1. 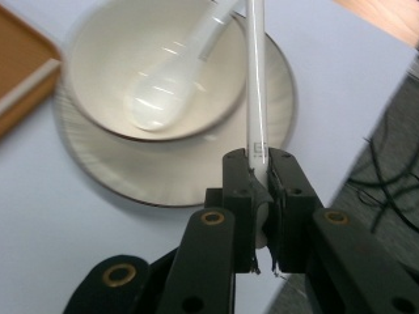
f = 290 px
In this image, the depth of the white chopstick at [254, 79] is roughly 4.0 in.
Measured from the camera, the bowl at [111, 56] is 8.3 in away.
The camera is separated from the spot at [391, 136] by 36.8 in.
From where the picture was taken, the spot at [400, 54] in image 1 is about 10.7 in away.
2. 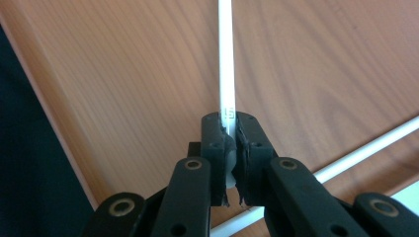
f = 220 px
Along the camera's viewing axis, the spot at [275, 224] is 2.7 in out.
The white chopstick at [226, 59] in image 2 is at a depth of 4.5 in.
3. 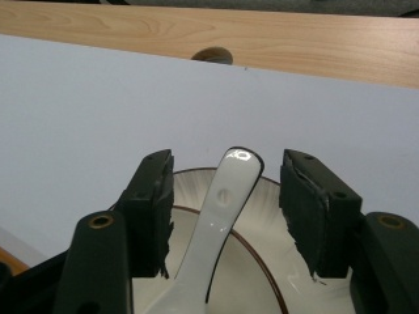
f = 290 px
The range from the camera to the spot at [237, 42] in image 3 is 12.0 in.
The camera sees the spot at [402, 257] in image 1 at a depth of 32.2 in.
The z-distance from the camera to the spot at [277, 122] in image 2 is 4.9 in.
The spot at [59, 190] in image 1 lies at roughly 8.9 in from the camera.
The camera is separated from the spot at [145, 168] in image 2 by 5.0 in.
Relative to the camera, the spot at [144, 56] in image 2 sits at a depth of 5.1 in.
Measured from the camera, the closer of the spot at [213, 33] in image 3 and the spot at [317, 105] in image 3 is the spot at [317, 105] in image 3.
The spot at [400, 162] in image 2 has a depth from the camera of 4.8 in.
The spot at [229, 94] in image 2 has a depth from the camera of 3.9 in.
